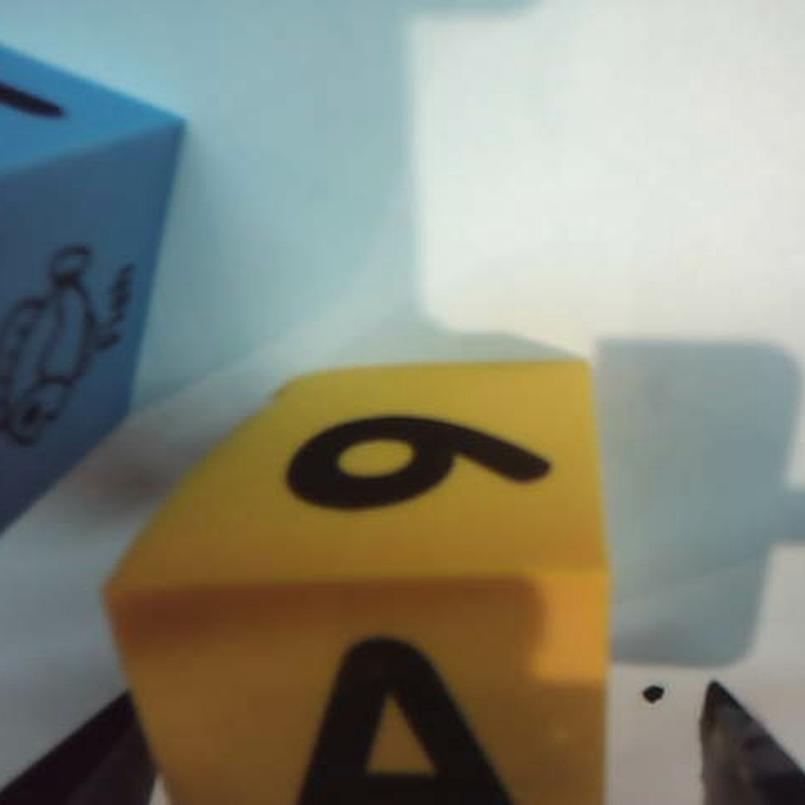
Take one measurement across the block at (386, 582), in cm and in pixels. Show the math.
Real size ≈ 4.9 cm
Opposite edges: (109, 582), (607, 582)
Size in the image = 607 - 109 = 498 px
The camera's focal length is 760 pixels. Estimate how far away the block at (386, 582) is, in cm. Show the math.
Distance = focal length · real size / size in the image = 760 · 4.9 / 498 = 7.5 cm
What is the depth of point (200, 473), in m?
0.09
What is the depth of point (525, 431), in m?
0.10
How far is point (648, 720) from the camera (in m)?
0.15
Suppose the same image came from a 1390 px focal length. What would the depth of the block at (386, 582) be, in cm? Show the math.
Distance = focal length · real size / size in the image = 1390 · 4.9 / 498 = 13.7 cm
